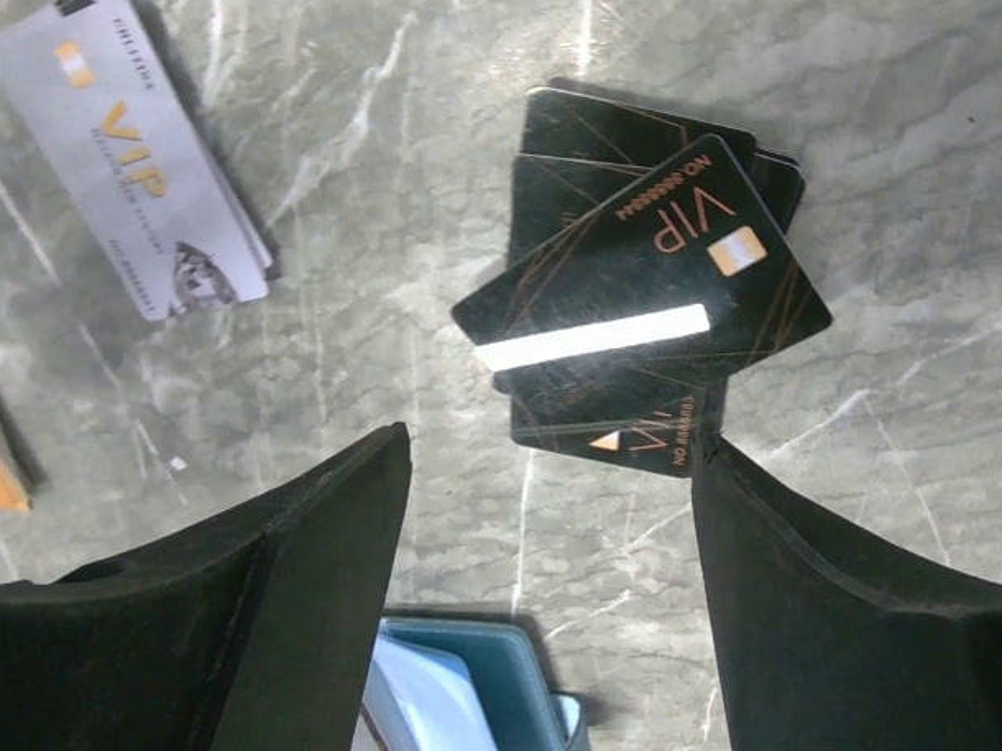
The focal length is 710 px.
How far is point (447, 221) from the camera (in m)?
0.193
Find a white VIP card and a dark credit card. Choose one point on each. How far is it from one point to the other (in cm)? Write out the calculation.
White VIP card: at (74, 61), depth ≈ 19.3 cm
Dark credit card: at (664, 294), depth ≈ 17.2 cm
Gap in the image plane ≈ 17.2 cm
Depth gap = 19.3 - 17.2 = 2.1 cm
Total distance = √(gap in the image plane² + depth gap²) = √(17.2² + 2.1²) = 17.3 cm
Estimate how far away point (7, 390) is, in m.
0.281
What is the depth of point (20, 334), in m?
0.263
